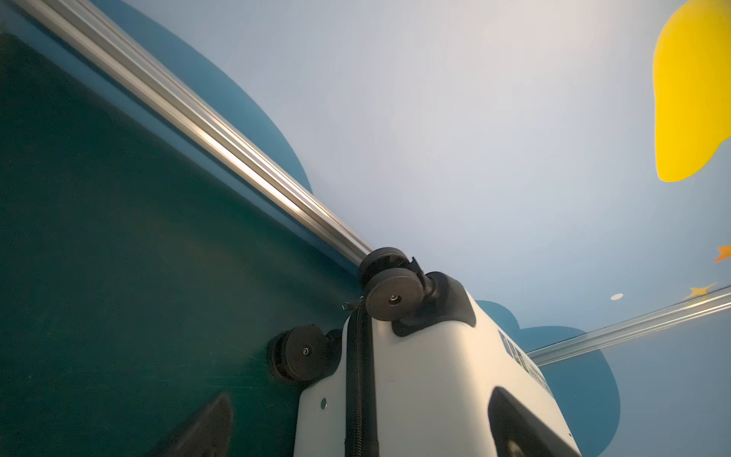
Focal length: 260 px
Q: the spot at pixel (492, 267) or the spot at pixel (222, 310) nearer to camera
A: The spot at pixel (222, 310)
Q: Which is nearest the camera out of the spot at pixel (309, 86) and the spot at pixel (300, 373)?
A: The spot at pixel (300, 373)
Q: For this image, determine the depth of the spot at pixel (592, 223).
A: 18.3in
Q: 7in: is the spot at pixel (299, 388) farther than that from the camera?
A: Yes
